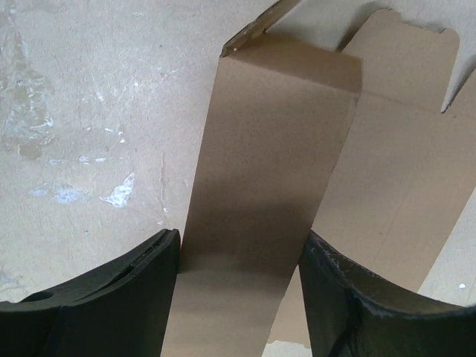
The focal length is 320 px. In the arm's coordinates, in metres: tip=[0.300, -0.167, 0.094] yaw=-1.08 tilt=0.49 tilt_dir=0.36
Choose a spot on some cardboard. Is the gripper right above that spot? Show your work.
Cardboard: pixel (288, 83)
Spot straight below the gripper: (238, 235)
Gap right in the picture ≈ 0.017 m
Gap up in the picture ≈ 0.068 m
Picture right, in the arm's axes = (cos(yaw), sin(yaw)) = (cos(-1.08), sin(-1.08)) = (0.471, -0.882)
Picture up, in the arm's axes = (-sin(yaw), cos(yaw)) = (0.882, 0.471)
Move = gap right × picture right + gap up × picture up = 0.017 × (0.471, -0.882) + 0.068 × (0.882, 0.471) = (0.068, 0.017) m
New position = tip + move = (0.300, -0.167) + (0.068, 0.017) = (0.368, -0.150) m
Distance to move = √(0.068² + 0.017²) = 0.070 m
Lined up (within 0.02 m)? 0.070 ≥ 0.02, so no
